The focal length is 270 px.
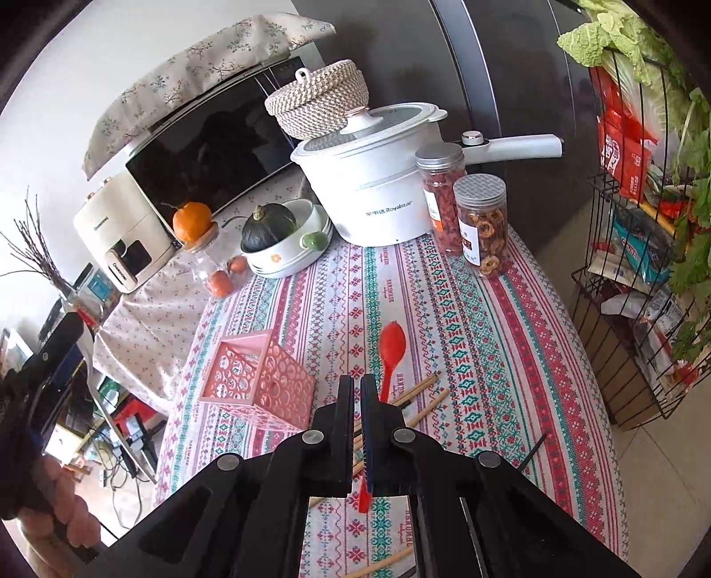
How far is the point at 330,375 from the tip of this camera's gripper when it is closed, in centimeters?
18.9

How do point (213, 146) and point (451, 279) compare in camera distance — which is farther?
point (213, 146)

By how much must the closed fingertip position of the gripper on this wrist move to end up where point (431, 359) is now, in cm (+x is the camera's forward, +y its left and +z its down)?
(14.9, -7.6, 1.2)

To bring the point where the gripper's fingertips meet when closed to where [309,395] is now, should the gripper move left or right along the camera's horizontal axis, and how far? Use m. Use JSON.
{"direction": "left", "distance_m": 0.054}

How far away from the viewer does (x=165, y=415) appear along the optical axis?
0.735 meters

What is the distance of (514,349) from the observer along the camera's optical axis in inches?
9.62

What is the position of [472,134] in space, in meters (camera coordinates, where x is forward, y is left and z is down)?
(0.321, -0.173, -0.268)

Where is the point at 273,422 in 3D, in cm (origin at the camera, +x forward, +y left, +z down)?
(25.1, 8.4, 11.0)

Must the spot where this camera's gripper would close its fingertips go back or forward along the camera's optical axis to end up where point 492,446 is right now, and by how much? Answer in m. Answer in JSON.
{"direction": "forward", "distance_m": 0.068}

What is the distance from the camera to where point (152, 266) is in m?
0.549

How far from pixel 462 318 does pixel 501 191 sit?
146 millimetres

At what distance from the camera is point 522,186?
1.545 ft

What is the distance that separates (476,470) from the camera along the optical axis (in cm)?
6.2

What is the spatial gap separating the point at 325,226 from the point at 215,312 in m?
0.267

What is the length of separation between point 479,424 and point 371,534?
0.458ft

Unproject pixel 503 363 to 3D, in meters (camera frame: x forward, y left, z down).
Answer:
(0.241, -0.145, 0.050)

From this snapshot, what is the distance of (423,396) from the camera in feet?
0.837

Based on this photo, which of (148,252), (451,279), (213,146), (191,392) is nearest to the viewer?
(451,279)

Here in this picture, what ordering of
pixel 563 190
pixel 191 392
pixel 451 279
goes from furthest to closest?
pixel 563 190 > pixel 191 392 > pixel 451 279

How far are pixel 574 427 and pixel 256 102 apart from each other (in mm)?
721

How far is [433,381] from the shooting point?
25.9cm

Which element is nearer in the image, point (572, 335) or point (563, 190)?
point (572, 335)

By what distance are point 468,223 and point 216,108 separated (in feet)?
1.749

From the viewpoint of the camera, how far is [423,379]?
267 mm

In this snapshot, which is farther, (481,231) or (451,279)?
(451,279)

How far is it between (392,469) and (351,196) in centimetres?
33.4

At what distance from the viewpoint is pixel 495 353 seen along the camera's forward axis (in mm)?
251
